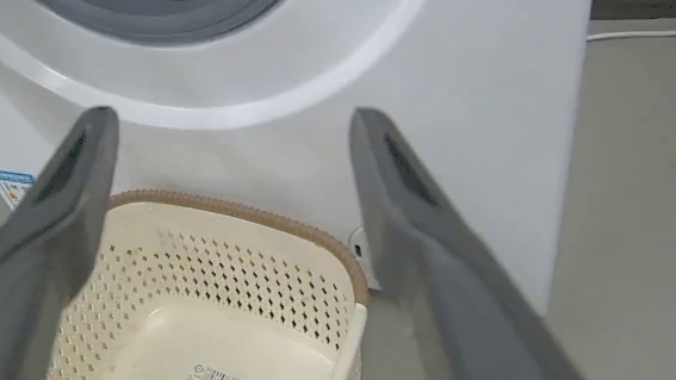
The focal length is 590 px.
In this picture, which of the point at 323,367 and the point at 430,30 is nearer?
the point at 430,30

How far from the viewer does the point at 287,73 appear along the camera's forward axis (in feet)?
1.500

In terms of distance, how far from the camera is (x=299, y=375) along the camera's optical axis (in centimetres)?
60.0

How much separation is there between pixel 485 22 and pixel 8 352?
0.356 metres

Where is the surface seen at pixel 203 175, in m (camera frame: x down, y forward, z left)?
(-0.013, 0.552, 0.128)

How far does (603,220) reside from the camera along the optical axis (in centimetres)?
69.4

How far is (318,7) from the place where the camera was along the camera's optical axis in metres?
0.410

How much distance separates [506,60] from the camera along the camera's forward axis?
0.391 m

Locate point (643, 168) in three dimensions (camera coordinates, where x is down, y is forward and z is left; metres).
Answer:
(-0.029, 0.738, -0.340)

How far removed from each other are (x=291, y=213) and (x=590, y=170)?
381 mm

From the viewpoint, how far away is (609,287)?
0.642m

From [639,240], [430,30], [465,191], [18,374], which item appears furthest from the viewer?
[639,240]

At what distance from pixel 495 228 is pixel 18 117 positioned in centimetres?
46.7

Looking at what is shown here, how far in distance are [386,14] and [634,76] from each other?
0.567m

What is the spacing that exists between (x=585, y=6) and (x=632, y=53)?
0.592 meters

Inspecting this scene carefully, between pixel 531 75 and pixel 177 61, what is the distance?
27.1 cm

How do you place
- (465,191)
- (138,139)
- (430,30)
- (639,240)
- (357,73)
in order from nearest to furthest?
(430,30) → (357,73) → (465,191) → (138,139) → (639,240)

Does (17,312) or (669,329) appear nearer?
(17,312)

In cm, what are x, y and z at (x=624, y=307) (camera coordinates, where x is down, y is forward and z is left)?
(10.6, 62.6, -26.1)

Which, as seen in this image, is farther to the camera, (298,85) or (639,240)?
(639,240)

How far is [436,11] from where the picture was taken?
14.69 inches

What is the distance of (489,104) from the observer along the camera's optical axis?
420 millimetres

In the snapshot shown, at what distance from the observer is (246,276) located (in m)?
0.608
